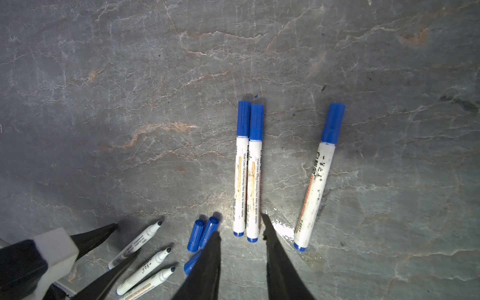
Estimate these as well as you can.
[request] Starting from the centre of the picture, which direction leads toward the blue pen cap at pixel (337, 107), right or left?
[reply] right
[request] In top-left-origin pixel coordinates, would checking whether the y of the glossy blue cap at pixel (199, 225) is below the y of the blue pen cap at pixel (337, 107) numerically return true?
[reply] no
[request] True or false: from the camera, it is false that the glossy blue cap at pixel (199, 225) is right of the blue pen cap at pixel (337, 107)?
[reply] true
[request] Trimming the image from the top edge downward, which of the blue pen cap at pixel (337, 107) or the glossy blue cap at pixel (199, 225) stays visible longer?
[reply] the glossy blue cap
